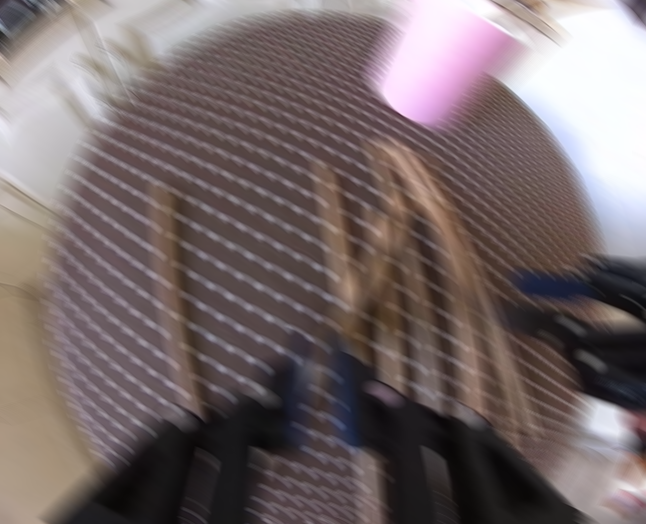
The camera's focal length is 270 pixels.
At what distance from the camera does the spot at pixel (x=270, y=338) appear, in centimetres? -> 13.5 centimeters from the camera.
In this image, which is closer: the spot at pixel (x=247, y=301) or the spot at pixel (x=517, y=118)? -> The spot at pixel (x=247, y=301) sits closer.
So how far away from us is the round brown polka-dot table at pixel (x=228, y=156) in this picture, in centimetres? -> The camera is 15.3 centimeters from the round brown polka-dot table at pixel (x=228, y=156).
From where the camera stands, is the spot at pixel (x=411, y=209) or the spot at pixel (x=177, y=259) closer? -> It's the spot at pixel (x=177, y=259).
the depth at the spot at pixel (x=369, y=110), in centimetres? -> I'd estimate 18.1 centimeters.
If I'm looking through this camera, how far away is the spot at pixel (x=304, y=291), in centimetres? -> The spot at pixel (x=304, y=291) sits about 14.4 centimeters away.
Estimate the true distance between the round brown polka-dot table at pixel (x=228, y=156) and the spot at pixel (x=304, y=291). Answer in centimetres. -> Roughly 9.6 centimeters.
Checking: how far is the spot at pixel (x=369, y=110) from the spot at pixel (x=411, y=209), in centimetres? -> It comes to 8.5 centimeters.
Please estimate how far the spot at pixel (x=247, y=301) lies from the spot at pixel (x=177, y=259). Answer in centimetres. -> The distance is about 4.7 centimeters.
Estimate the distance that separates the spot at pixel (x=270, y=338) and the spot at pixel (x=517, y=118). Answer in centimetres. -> Just about 35.6 centimeters.
